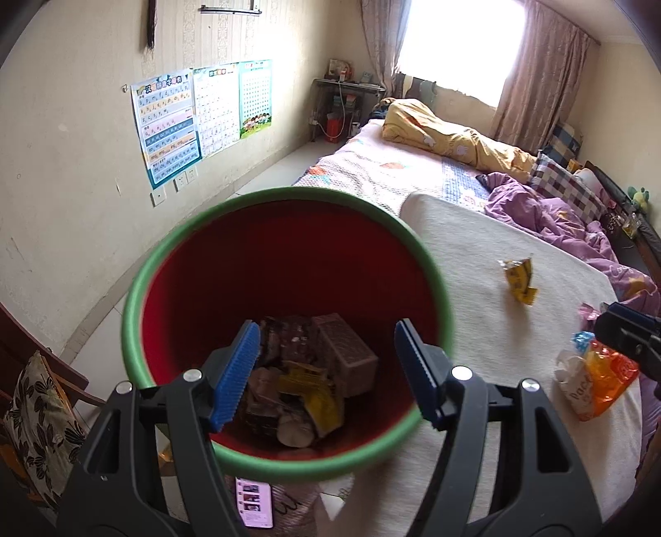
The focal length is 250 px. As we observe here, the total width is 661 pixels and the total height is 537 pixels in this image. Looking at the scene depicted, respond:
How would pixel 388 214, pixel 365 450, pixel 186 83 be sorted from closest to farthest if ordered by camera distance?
pixel 365 450, pixel 388 214, pixel 186 83

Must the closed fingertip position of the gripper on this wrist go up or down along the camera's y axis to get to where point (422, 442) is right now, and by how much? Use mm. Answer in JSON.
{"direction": "down", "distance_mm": 97}

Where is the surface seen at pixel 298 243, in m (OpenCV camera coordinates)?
(-0.031, -0.017, 0.254)

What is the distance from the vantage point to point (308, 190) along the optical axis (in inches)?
9.11

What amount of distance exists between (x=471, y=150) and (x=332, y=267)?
1602 mm

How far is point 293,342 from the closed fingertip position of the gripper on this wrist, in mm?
156

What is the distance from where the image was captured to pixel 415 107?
149.2 cm

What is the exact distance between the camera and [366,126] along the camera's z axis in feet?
5.486

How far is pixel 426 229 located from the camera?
0.310 m

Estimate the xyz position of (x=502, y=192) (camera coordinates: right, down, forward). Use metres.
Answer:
(0.893, -0.344, 1.043)

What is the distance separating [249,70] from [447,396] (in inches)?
72.75

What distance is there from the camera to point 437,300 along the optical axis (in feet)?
0.566

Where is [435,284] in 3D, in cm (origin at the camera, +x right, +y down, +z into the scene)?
(8.1, 1.9, 17.9)

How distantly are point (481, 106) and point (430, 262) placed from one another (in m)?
2.770

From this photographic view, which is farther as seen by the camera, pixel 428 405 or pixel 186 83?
pixel 186 83

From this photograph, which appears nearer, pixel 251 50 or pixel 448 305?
pixel 448 305

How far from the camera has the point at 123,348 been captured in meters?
0.098

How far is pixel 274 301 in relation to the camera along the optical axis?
283mm

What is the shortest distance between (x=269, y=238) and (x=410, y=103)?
1.798 meters

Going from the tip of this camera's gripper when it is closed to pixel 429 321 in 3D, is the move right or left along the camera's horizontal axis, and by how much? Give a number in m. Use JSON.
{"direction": "right", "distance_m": 0.075}

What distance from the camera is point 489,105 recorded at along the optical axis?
185.0 cm

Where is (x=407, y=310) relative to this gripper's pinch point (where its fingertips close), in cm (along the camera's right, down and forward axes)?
(6.7, 0.8, 7.6)

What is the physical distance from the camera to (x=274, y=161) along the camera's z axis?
206.3 centimetres

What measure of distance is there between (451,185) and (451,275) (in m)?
1.098

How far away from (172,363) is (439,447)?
210mm

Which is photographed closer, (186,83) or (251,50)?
(186,83)

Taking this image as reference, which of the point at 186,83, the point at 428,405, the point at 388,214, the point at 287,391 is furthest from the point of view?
the point at 186,83
